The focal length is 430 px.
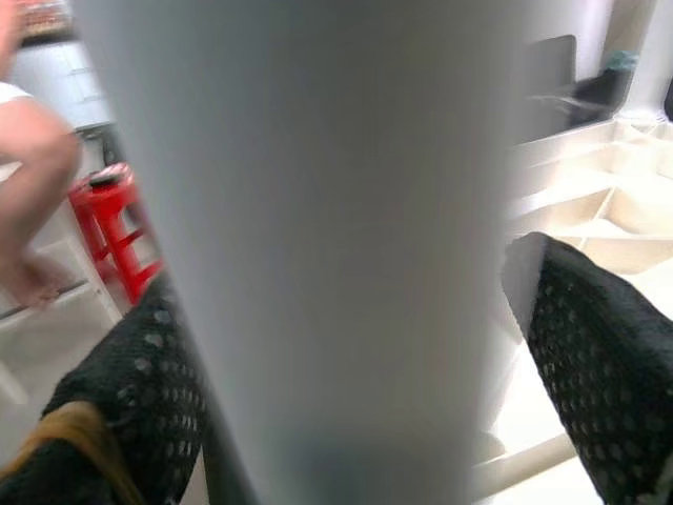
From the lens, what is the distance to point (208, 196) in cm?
5.5

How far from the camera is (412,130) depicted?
53 mm

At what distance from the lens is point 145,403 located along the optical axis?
0.058 metres

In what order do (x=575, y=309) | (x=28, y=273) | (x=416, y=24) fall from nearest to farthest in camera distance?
1. (x=416, y=24)
2. (x=575, y=309)
3. (x=28, y=273)

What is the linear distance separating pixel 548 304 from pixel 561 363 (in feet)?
0.034

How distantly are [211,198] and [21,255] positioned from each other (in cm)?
100.7

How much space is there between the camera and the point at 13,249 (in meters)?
0.830

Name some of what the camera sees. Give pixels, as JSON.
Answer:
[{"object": "red stool", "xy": [116, 230]}, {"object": "leg", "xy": [337, 230]}]

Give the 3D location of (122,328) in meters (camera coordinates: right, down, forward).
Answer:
(-0.033, 0.012, 0.065)

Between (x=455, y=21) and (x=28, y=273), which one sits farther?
(x=28, y=273)

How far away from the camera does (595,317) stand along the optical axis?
0.214ft

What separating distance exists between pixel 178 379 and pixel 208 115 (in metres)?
0.039

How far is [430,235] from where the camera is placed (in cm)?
6.0

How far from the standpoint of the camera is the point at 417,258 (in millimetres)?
61

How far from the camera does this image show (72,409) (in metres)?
0.054

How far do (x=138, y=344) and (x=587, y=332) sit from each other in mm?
68

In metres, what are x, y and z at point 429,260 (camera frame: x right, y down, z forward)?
(0.013, 0.002, 0.062)

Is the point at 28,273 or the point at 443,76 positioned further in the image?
the point at 28,273
